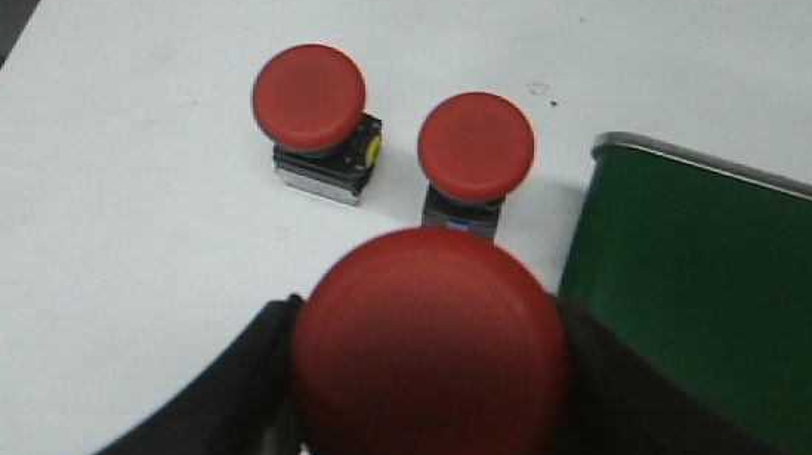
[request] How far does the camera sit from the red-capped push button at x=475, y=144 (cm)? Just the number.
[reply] 23.4
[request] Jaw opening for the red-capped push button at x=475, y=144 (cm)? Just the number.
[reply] 3.7
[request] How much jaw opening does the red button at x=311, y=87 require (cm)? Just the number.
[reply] 3.7
